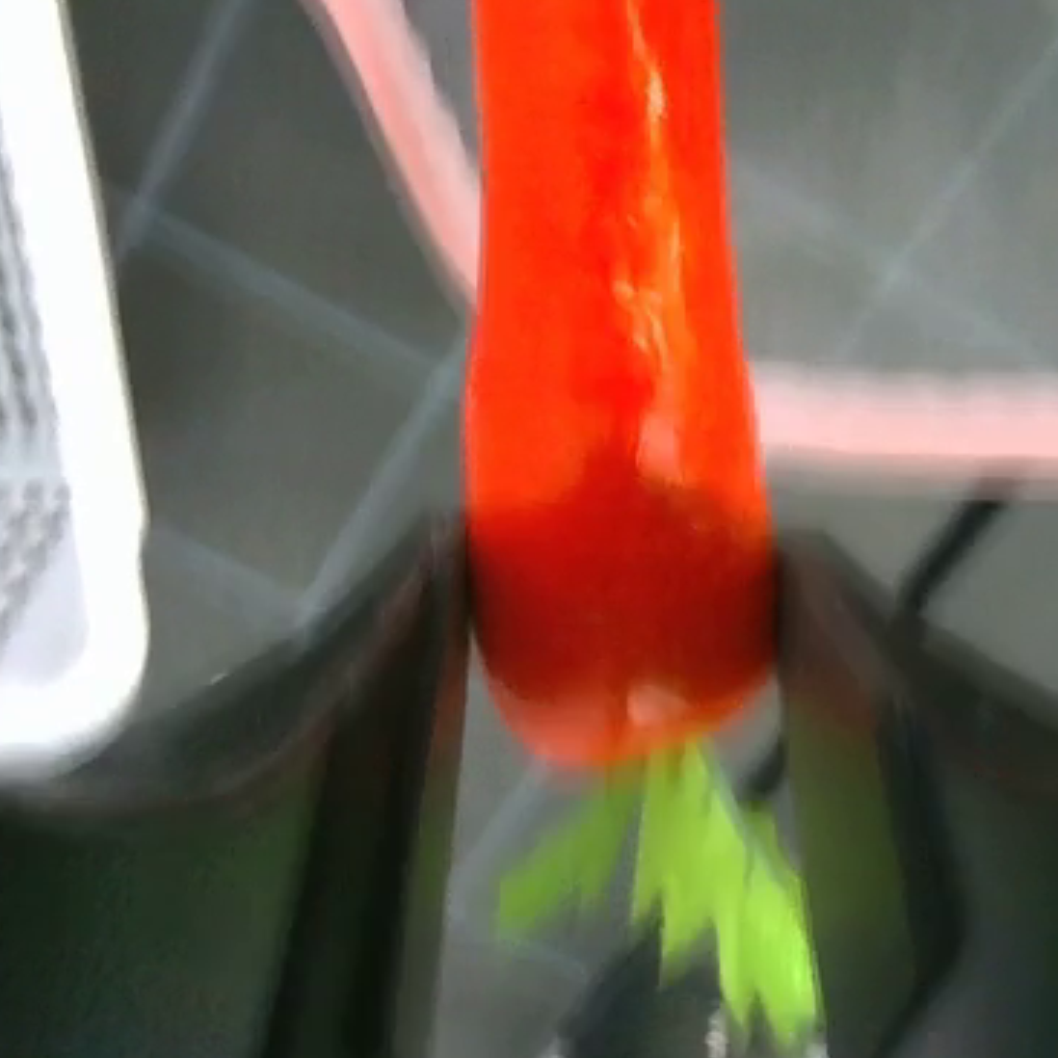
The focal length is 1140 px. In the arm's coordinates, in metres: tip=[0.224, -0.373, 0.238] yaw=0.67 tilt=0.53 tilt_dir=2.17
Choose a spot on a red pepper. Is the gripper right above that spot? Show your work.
Red pepper: at (599, 270)
Going straight down, the gripper lands at: (627, 529)
Offset right in the picture ≈ -0.003 m
Offset up in the picture ≈ 0.039 m
Picture right, in the arm's axes = (cos(yaw), sin(yaw)) = (cos(0.67), sin(0.67)) = (0.784, 0.621)
Picture up, in the arm's axes = (-sin(yaw), cos(yaw)) = (-0.621, 0.784)
Move = offset right · picture right + offset up · picture up = -0.003 · (0.784, 0.621) + 0.039 · (-0.621, 0.784) = (-0.027, 0.029) m
Target = tip + move = (0.224, -0.373) + (-0.027, 0.029) = (0.197, -0.344) m
Distance to move = √((-0.027)² + 0.029²) = 0.040 m
Lined up (within 0.02 m)? 0.040 ≥ 0.02, so no
